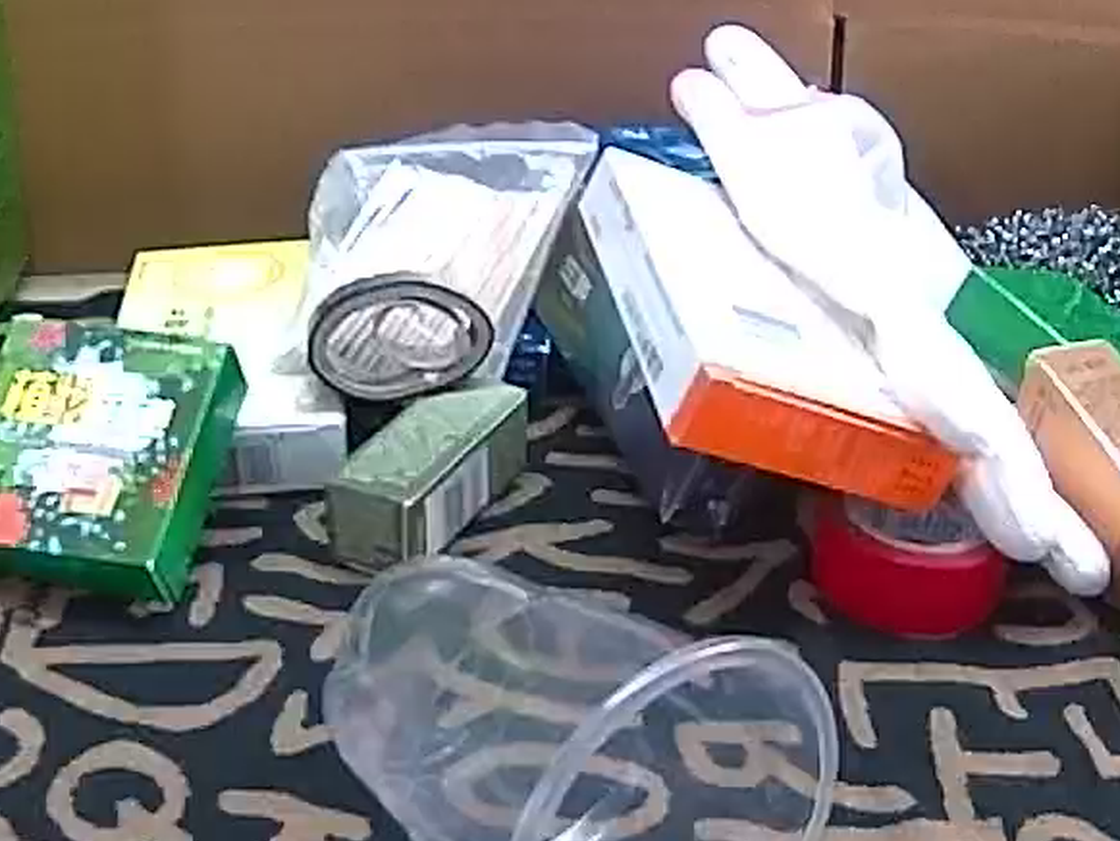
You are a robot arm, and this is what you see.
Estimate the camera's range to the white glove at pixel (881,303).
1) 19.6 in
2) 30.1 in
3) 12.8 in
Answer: 3
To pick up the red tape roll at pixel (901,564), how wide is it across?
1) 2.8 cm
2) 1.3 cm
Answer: 1
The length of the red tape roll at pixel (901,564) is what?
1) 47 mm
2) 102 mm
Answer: 1
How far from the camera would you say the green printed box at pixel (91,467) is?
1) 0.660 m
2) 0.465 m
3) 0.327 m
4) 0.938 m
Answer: 3
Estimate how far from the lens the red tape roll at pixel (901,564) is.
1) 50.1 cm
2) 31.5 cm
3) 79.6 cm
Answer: 2
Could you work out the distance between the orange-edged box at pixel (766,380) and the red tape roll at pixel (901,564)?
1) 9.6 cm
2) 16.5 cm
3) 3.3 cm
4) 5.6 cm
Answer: 4
